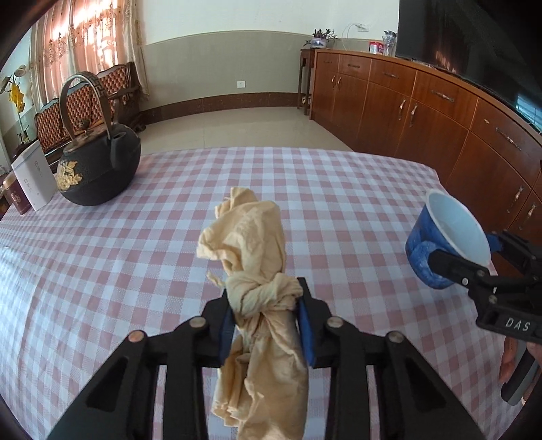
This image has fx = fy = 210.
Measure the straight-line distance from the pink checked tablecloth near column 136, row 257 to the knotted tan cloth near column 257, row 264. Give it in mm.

~138 millimetres

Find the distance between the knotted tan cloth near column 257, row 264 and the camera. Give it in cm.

~10.5 centimetres

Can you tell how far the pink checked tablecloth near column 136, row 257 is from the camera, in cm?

~17.2 centimetres

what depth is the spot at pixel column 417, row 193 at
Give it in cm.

~24.8 centimetres

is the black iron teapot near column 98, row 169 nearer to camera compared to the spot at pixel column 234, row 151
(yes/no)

yes

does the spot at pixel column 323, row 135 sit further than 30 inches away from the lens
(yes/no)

yes

